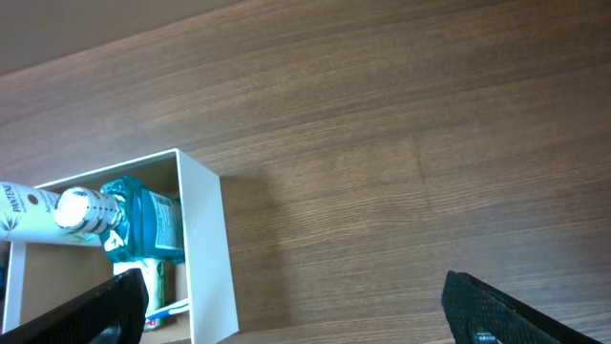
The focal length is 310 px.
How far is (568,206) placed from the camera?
328 millimetres

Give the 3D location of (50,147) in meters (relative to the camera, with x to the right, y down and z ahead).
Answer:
(-0.381, -0.035, 0.462)

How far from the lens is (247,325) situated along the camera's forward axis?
0.344 meters

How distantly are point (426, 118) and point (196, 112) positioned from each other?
0.309m

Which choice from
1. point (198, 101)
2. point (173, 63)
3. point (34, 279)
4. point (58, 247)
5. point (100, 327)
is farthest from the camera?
point (173, 63)

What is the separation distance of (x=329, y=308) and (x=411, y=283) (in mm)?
92

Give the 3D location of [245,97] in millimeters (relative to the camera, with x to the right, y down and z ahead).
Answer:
(-79, -102, 432)

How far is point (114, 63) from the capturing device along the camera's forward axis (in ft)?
1.614

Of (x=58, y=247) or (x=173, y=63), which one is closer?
(x=58, y=247)

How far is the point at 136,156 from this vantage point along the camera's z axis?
1.420ft

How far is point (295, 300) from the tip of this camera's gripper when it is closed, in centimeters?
27.2

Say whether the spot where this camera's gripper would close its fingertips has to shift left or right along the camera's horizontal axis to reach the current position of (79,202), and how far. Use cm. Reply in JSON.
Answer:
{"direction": "left", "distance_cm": 16.0}

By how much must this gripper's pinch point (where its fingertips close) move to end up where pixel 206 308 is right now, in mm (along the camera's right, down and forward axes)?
(-87, 90, 186)

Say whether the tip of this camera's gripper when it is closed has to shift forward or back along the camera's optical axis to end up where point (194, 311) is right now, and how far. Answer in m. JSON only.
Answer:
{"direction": "forward", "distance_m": 0.161}

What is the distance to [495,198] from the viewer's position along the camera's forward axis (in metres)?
0.342

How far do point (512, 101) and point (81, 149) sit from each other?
1.923 feet

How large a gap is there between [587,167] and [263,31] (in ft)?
1.449

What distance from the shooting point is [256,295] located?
35.2 centimetres

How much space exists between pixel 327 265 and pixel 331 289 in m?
0.026

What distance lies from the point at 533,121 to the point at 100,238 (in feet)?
1.516

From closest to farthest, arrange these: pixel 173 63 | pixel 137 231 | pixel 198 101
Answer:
pixel 137 231 → pixel 198 101 → pixel 173 63

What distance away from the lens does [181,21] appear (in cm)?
49.5

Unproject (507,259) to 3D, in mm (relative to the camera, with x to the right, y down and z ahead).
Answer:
(215, 93, 322)

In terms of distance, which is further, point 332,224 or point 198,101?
point 198,101

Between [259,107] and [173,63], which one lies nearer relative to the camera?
[259,107]

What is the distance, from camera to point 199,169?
0.341 meters

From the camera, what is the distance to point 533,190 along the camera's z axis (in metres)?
0.338
